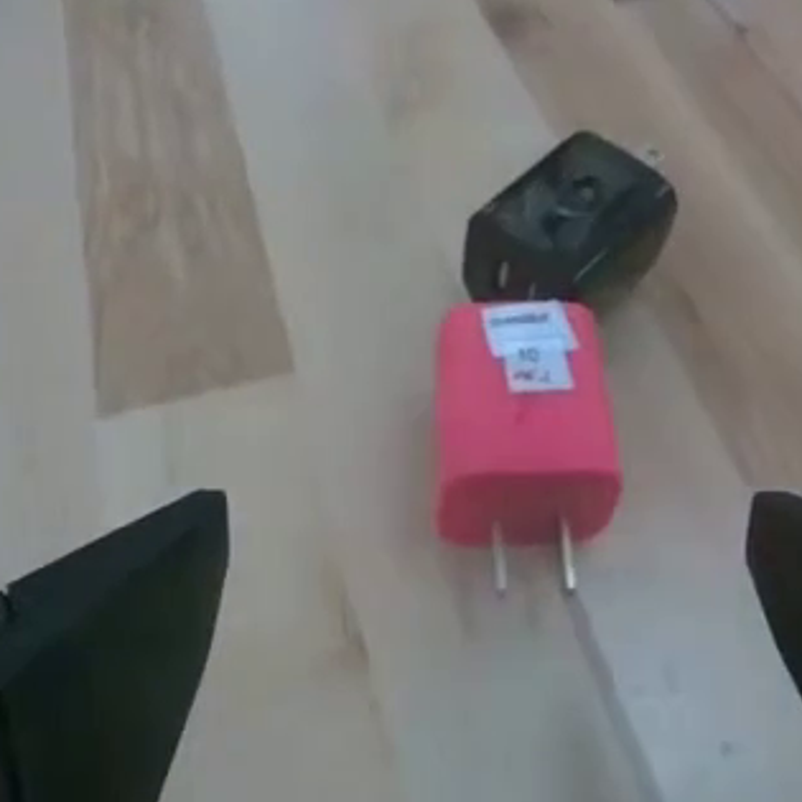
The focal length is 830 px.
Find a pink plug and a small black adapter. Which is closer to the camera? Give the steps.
Pink plug: pixel (525, 421), depth ≈ 14.9 cm
Small black adapter: pixel (571, 217), depth ≈ 17.9 cm
Compare the depths: 14.9 < 17.9
Closer: pink plug
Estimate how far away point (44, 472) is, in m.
0.18
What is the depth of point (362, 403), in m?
0.19
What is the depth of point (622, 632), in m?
0.16
